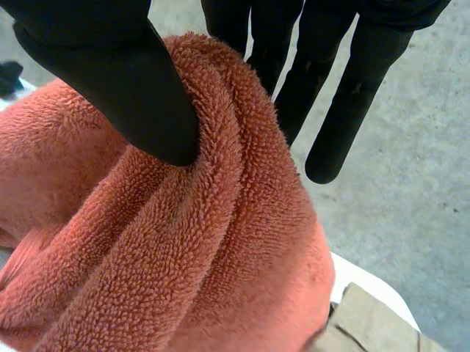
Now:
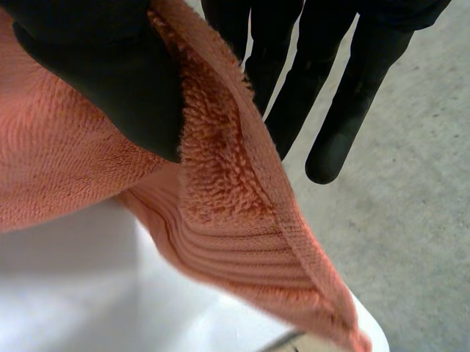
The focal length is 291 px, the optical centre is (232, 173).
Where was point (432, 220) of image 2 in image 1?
[393, 164]
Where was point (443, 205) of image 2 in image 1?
[397, 147]
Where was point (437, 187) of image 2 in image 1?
[386, 133]
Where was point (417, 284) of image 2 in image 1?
[404, 229]
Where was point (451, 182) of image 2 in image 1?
[396, 124]
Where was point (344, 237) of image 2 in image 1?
[324, 211]
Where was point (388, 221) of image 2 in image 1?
[357, 181]
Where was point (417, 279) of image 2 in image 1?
[402, 224]
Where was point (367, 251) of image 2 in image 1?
[349, 216]
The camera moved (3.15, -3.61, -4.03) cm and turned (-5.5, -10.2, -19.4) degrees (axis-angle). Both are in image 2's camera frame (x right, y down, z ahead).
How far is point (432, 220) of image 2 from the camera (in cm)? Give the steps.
Match in image 1: (393, 164)
Lens distortion: small
Corrected for the turn = (393, 164) rotated by (5.5, 10.2, 19.4) degrees = (465, 204)
Shift in x = 465 - 432 = 33 px
Pixels from centre = 465 - 232 = 233 px
Depth = (focal length · move right - pixels from centre · move ahead) / shift = (291 · 3.15 - 233 · (-4.03)) / 33 = (916.65 - (-938.99)) / 33 = 1855.64 / 33 = 56.2 cm
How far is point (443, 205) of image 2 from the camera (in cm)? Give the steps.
Match in image 1: (397, 147)
Lens distortion: small
Corrected for the turn = (397, 147) rotated by (5.5, 10.2, 19.4) degrees = (478, 188)
Shift in x = 478 - 443 = 35 px
Pixels from centre = 478 - 232 = 246 px
Depth = (focal length · move right - pixels from centre · move ahead) / shift = (291 · 3.15 - 246 · (-4.03)) / 35 = (916.65 - (-991.38)) / 35 = 1908.03 / 35 = 54.5 cm
